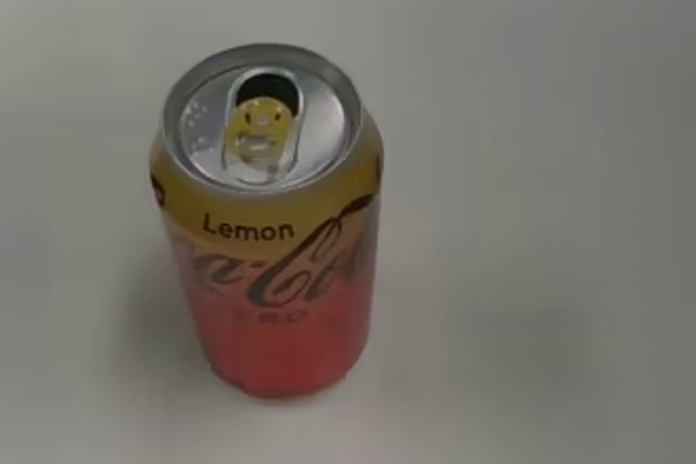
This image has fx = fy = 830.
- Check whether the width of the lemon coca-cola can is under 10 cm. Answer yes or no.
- Yes.
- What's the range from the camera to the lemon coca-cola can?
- About 21.6 cm.
